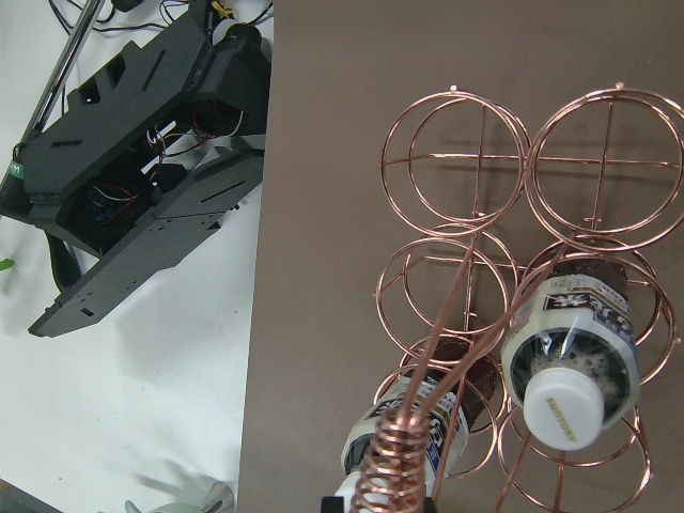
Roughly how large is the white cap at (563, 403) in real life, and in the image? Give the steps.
True size ≈ 3.8 cm
Edges: (563, 368), (563, 449)
Size in the image = 449 - 368 = 81 px
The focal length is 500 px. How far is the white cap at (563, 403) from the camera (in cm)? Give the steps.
Distance from the camera = focal length · true size / size in the image = 500 · 3.8 / 81 = 23.5 cm
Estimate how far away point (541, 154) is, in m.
0.394
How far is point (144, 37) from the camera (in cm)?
65.1
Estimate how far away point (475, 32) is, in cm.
39.9
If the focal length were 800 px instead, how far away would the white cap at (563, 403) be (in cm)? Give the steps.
Distance from the camera = focal length · true size / size in the image = 800 · 3.8 / 81 = 37.5 cm
